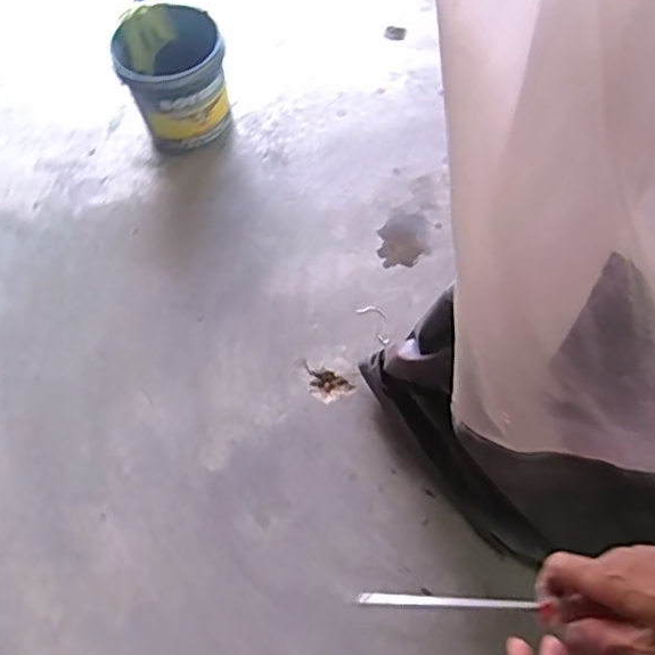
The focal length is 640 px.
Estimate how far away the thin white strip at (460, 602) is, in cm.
50.0
